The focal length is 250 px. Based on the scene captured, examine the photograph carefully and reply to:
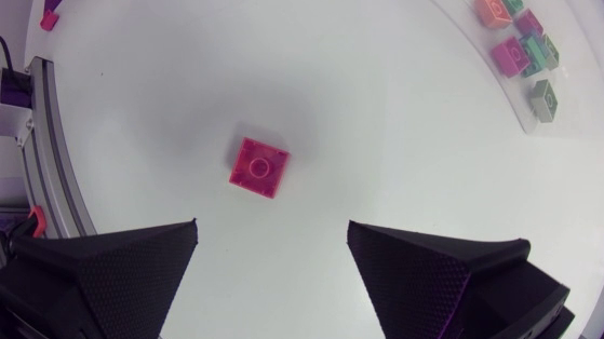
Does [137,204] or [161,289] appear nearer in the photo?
[161,289]

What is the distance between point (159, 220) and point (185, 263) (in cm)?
12.0

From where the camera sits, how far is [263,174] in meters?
0.159

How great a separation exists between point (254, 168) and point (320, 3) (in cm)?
15.0

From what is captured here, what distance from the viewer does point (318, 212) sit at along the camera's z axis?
177 millimetres

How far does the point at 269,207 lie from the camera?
7.03 inches

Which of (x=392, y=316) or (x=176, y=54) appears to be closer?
(x=392, y=316)

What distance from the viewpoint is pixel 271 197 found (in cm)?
15.6

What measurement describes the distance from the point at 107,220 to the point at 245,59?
20.5cm

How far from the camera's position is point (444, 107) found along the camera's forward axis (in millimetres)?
172

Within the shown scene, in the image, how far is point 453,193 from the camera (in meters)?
0.173

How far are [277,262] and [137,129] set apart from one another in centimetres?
16.7

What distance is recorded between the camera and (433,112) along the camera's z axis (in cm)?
17.3

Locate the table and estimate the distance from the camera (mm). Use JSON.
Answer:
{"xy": [373, 111], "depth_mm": 175}

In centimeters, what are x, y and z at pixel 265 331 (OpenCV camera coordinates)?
(-2.8, 14.3, 18.0)

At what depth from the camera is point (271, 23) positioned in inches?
6.95

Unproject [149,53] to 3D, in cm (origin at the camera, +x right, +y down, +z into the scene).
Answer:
(-14.1, -11.1, 18.1)

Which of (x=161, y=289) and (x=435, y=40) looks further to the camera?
(x=435, y=40)
